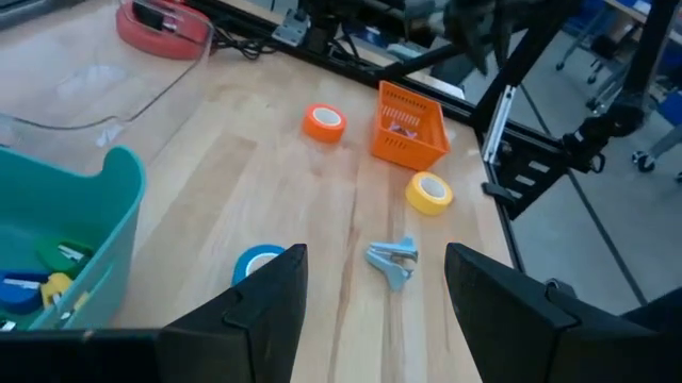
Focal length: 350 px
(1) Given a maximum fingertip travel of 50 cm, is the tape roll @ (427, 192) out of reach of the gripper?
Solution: No
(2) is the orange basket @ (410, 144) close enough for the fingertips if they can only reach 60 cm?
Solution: Yes
